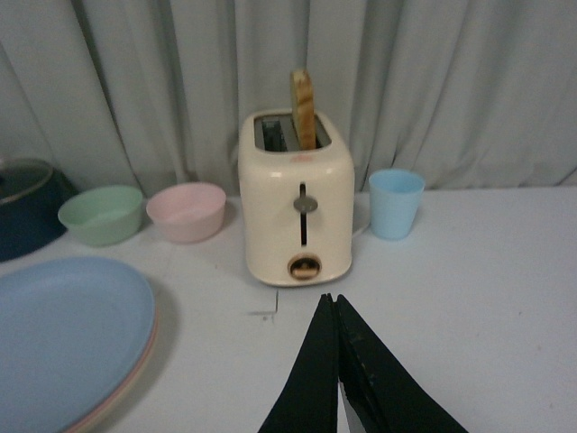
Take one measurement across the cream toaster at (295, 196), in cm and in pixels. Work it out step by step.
True size ≈ 12.7 cm
Edges: (241, 201), (354, 192)
Apparent size = sqrt((354 - 241)^2 + (201 - 192)^2) = 113 px
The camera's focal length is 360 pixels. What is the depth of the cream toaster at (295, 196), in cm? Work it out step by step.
Distance from the camera = focal length * true size / apparent size = 360 * 12.7 / 113 = 40.5 cm
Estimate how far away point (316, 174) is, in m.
0.375
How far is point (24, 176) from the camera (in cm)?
53.8
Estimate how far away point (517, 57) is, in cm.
50.2
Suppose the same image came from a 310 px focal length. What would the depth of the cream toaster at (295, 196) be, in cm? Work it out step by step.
Distance from the camera = focal length * true size / apparent size = 310 * 12.7 / 113 = 34.8 cm
